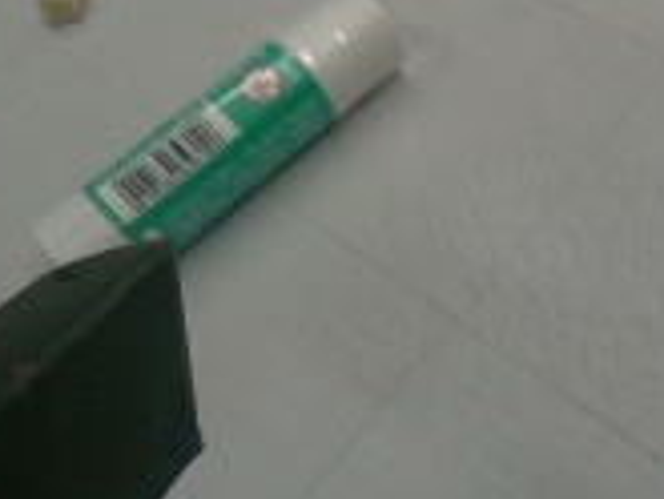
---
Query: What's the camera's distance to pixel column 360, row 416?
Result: Approximately 19.8 centimeters.
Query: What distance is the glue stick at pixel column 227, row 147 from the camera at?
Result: I'd say 21.5 centimeters.
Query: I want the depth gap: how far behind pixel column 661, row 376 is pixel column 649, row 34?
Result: Close to 4.5 centimeters.
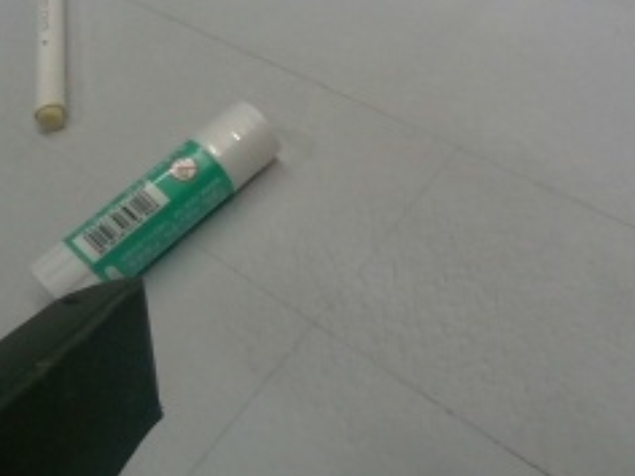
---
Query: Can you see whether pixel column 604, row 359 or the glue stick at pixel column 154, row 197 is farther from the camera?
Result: The glue stick at pixel column 154, row 197 sits farther back.
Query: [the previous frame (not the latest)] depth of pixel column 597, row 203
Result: Roughly 20.6 centimeters.
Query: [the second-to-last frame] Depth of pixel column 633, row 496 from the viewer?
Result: I'd estimate 17.2 centimeters.
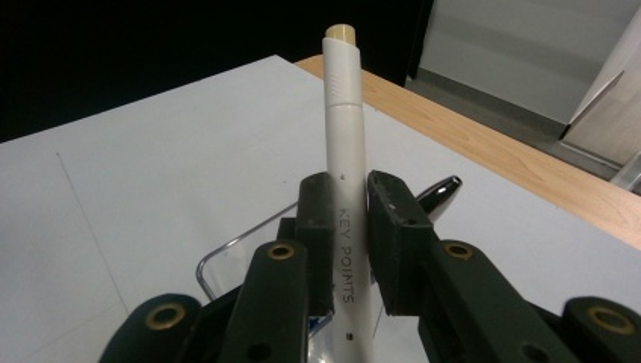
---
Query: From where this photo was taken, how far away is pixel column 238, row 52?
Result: It's roughly 72.2 centimeters from the lens.
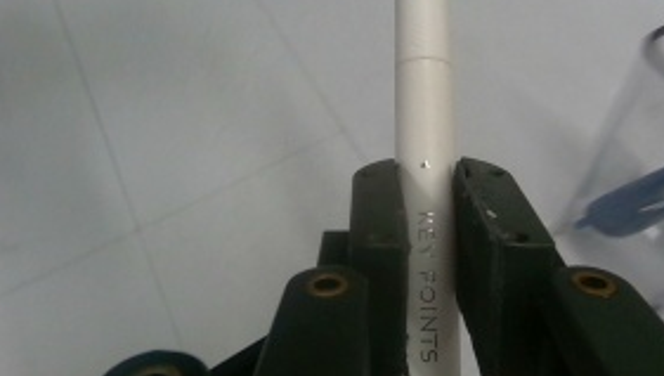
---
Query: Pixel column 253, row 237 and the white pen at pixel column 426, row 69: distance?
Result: Somewhere around 13.0 centimeters.
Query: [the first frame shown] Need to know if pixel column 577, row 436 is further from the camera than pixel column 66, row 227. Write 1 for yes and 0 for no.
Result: 0
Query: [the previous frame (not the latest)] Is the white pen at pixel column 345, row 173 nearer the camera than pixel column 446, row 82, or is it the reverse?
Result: The white pen at pixel column 345, row 173 is nearer.
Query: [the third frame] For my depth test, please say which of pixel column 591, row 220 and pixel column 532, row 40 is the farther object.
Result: Pixel column 532, row 40 is the more distant one.
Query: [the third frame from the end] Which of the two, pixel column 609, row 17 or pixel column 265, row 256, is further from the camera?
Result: pixel column 609, row 17
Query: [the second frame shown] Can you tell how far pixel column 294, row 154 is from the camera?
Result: Looks like 24.7 centimeters.
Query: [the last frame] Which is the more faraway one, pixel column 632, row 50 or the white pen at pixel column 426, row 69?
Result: I think pixel column 632, row 50.
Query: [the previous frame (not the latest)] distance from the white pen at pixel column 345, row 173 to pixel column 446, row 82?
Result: About 182.2 centimeters.
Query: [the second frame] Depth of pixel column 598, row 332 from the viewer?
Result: 18.2 centimeters from the camera.
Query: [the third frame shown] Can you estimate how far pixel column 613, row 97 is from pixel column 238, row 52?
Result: Roughly 198.1 centimeters in a straight line.
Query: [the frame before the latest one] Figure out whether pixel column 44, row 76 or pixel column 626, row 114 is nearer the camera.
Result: Pixel column 44, row 76, by the look of it.
